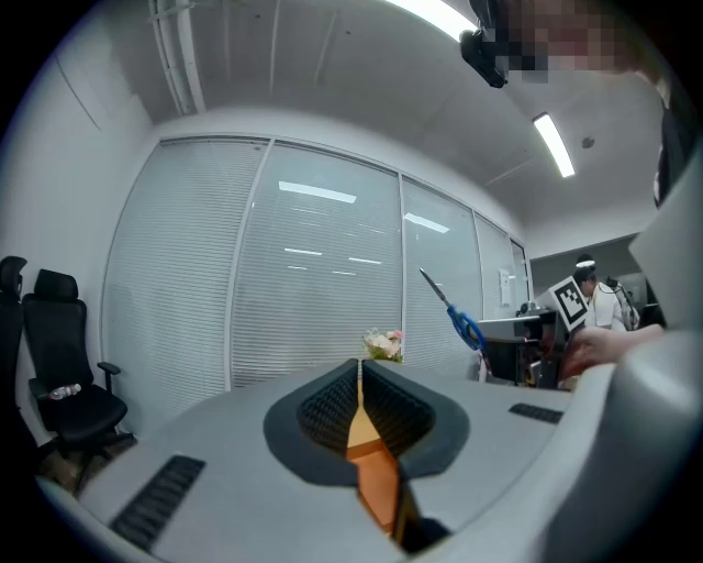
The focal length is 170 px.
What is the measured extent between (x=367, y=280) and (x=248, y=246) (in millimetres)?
769

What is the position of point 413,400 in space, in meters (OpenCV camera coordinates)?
(0.029, 0.058, 0.067)

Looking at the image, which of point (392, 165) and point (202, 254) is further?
point (392, 165)

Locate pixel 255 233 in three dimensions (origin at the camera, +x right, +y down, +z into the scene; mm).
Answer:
(-589, -282, 893)

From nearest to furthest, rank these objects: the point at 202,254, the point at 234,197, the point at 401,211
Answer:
the point at 202,254 → the point at 234,197 → the point at 401,211

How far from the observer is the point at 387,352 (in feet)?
1.818

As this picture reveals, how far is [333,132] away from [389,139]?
0.608 metres

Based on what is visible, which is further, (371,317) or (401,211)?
(401,211)

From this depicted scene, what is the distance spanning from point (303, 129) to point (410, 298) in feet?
5.377

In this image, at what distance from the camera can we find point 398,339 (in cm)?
62.0

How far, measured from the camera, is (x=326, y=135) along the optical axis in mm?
1140

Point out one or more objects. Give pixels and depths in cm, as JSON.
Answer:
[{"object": "scissors", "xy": [453, 310], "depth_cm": 23.0}]

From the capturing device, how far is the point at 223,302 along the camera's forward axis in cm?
78.2

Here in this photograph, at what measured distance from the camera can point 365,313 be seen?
1059 mm

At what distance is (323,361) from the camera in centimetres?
93.4

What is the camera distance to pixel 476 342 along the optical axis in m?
0.210

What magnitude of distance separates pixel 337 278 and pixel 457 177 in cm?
204.2

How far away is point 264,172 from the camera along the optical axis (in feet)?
3.093
